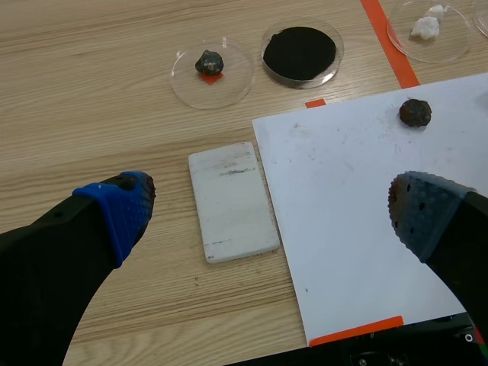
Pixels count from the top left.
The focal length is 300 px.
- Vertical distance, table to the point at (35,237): 198 mm
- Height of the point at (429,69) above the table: 0 mm
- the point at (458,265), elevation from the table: 176 mm
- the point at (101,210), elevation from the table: 181 mm
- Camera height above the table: 259 mm
